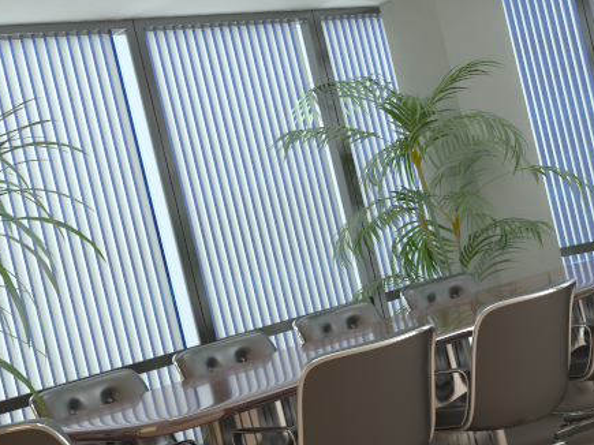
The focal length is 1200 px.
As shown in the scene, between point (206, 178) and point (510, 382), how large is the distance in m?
4.19

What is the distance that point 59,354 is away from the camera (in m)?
7.76

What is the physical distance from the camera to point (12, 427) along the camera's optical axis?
447cm

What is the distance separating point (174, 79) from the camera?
8.61 meters

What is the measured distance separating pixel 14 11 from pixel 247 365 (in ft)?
9.46

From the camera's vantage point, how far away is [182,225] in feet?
27.3

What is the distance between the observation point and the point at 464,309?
616cm

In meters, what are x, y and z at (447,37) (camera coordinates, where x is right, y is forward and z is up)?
(1.16, 9.29, 1.43)

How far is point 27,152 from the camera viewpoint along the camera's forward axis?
25.6 ft

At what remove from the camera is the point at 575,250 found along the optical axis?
31.8ft

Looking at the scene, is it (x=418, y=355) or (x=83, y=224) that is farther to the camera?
(x=83, y=224)

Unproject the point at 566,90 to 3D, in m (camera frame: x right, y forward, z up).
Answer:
(2.17, 9.58, 1.06)

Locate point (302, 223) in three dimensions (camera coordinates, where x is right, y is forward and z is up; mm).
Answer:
(46, 9148, -7)

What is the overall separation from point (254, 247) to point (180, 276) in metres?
0.75

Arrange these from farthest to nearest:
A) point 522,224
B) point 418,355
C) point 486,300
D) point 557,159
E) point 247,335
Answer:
point 557,159, point 522,224, point 247,335, point 486,300, point 418,355

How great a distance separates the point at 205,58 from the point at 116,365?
91.9 inches

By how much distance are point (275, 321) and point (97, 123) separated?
6.21 feet

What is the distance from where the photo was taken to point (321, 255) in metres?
9.14

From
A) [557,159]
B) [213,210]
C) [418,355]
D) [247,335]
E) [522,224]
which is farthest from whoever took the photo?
[557,159]

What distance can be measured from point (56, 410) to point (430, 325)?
2.22m

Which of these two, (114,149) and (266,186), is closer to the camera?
(114,149)

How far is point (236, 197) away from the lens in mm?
8754

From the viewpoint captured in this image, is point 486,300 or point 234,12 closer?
point 486,300
